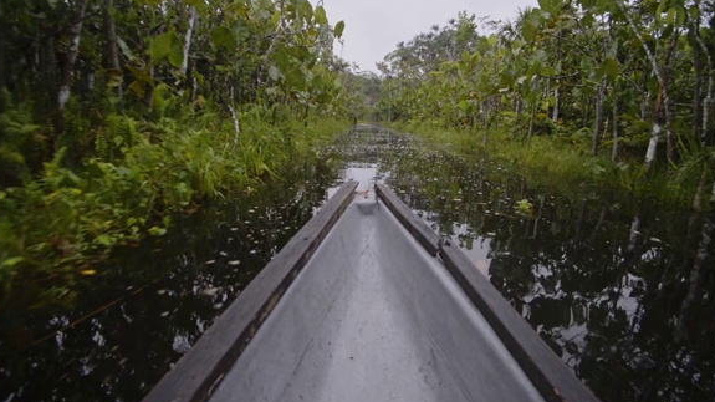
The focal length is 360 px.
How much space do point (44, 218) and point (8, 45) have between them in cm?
161

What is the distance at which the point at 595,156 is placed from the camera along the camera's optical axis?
6748 millimetres

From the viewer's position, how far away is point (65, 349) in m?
1.72

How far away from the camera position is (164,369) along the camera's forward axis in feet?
5.35

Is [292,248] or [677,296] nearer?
[292,248]

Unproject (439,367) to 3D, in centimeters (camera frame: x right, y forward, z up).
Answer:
(37, 159, -74)

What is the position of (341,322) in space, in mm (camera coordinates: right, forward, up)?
(-89, 2011, -681)

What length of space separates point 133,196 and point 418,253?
7.92 ft

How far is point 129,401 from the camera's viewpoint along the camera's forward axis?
56.9 inches

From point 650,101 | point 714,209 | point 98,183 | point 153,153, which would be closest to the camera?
point 98,183

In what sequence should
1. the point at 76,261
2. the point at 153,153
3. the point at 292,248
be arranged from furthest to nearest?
1. the point at 153,153
2. the point at 76,261
3. the point at 292,248

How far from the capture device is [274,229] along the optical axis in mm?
3501

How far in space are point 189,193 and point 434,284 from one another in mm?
2851

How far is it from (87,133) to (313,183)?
311 cm

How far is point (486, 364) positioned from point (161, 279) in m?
2.09

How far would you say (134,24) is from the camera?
425 centimetres

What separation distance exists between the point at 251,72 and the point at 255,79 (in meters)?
0.91

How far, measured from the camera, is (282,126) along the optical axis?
313 inches

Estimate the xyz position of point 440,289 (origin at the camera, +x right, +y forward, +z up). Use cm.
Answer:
(41, 176, -43)

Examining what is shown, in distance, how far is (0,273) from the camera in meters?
1.87

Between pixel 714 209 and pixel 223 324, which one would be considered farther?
pixel 714 209

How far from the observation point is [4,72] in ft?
7.58

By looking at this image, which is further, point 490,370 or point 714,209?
point 714,209
